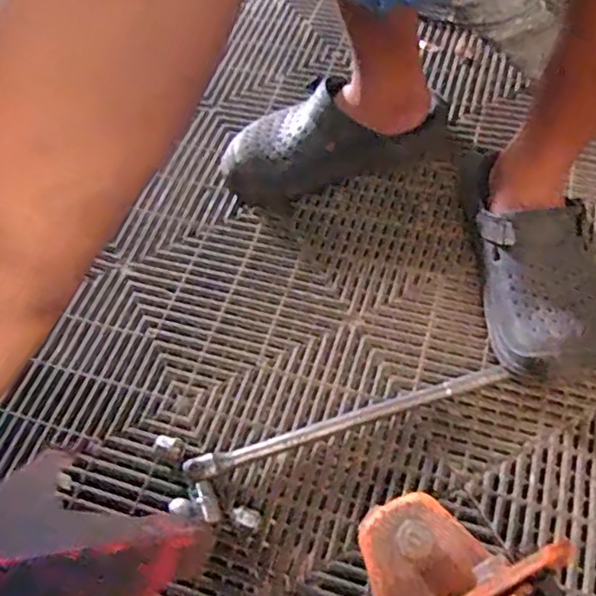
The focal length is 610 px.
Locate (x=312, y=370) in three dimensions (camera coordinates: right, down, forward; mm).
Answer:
(15, 75, 629)

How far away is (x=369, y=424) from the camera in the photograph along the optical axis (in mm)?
591

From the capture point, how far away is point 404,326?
0.652 m

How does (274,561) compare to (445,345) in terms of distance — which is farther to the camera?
(445,345)

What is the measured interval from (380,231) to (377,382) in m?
0.196

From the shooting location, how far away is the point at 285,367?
63.2 cm

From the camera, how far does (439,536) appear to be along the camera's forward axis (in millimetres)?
457

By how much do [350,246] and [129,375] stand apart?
0.289 meters

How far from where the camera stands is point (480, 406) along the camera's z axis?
59.8 cm

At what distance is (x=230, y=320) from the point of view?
0.667 m

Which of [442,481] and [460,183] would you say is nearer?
[442,481]

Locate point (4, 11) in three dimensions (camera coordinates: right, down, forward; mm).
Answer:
(-107, -104, 221)

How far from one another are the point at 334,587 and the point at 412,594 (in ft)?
0.342

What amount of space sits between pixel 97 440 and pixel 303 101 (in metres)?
0.446

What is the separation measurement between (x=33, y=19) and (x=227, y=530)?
1.485 feet

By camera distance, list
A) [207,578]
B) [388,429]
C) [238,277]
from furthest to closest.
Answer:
[238,277] > [388,429] > [207,578]

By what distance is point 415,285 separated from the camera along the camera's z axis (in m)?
0.677

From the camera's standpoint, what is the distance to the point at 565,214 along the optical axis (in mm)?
605

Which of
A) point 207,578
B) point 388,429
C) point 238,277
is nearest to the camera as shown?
point 207,578

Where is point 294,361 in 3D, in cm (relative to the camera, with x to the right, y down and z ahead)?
(-0.4, 6.7, 63.5)

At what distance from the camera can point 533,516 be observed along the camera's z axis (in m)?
0.535

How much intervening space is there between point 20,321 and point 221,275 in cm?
47.1

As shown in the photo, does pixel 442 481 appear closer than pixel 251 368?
Yes
